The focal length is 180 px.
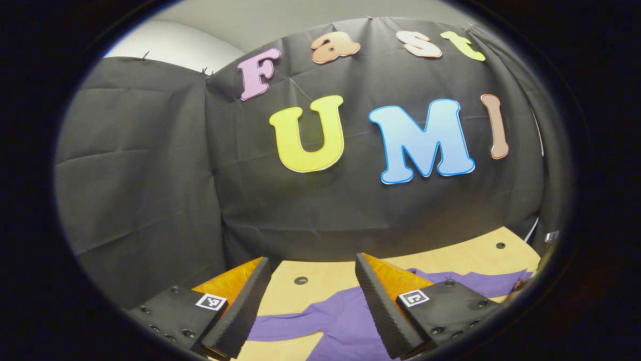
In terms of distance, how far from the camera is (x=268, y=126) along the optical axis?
0.870 meters

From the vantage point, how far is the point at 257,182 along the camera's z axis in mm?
905

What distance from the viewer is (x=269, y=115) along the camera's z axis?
866 mm

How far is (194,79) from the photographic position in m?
0.894

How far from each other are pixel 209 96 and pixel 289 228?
1213 mm

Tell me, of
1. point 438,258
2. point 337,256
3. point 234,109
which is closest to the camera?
point 438,258

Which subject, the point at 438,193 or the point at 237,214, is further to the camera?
the point at 237,214

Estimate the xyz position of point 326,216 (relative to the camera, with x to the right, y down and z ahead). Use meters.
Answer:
(0.027, 0.187, 0.776)

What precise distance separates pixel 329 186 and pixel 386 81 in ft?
2.018

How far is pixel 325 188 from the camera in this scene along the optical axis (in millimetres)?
772

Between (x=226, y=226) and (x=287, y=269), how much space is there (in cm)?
56.8

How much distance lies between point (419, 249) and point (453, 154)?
0.502 meters

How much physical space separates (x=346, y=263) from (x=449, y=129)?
2.681ft

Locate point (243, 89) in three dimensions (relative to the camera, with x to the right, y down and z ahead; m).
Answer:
(-0.487, -0.665, 0.891)

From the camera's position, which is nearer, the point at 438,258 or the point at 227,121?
the point at 438,258

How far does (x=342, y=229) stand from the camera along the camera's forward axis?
0.755m

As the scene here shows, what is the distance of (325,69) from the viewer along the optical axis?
0.741 m

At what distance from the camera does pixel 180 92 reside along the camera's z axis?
79.2cm

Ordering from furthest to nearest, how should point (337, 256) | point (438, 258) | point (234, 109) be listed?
1. point (234, 109)
2. point (337, 256)
3. point (438, 258)

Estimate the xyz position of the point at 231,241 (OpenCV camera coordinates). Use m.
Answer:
(-0.605, 0.478, 1.008)

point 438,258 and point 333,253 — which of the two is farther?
point 333,253

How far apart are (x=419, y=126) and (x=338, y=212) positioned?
55.0 centimetres

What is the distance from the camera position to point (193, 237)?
0.785 m
